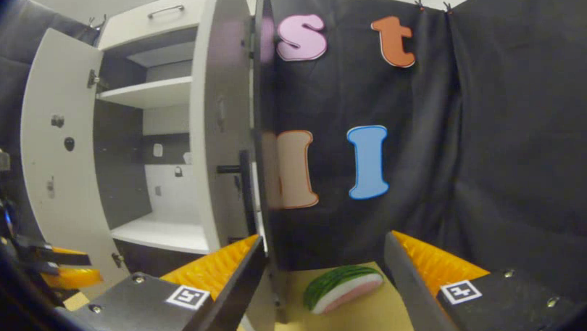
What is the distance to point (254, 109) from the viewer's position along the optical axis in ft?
1.471

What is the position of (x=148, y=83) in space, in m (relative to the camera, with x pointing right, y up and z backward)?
(-0.358, 0.207, -0.452)

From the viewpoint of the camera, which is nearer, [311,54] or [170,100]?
[170,100]

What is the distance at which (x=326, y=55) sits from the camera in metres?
0.764

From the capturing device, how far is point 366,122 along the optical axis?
0.811m

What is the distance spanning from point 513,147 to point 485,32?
1.839 feet

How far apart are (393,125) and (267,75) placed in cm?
53.6

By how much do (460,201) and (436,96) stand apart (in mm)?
531

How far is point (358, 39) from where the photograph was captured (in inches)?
29.81

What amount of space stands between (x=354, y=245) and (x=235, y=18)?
95.2 centimetres

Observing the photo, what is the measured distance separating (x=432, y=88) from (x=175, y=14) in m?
0.974

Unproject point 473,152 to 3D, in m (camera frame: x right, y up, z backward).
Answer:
(0.734, 0.038, -0.746)

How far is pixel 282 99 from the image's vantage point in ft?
2.583

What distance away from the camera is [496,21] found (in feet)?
1.545

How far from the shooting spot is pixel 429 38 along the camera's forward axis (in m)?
0.757

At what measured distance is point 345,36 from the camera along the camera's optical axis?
0.755 meters

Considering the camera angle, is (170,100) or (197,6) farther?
(170,100)

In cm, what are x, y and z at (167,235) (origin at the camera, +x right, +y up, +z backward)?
(-37.8, -24.2, -59.2)

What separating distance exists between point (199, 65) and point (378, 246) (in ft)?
3.210

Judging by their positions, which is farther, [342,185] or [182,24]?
[342,185]

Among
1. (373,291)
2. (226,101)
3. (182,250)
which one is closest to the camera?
(226,101)

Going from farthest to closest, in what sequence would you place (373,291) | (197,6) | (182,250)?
(373,291) > (182,250) > (197,6)

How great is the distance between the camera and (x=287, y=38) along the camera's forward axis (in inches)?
29.49
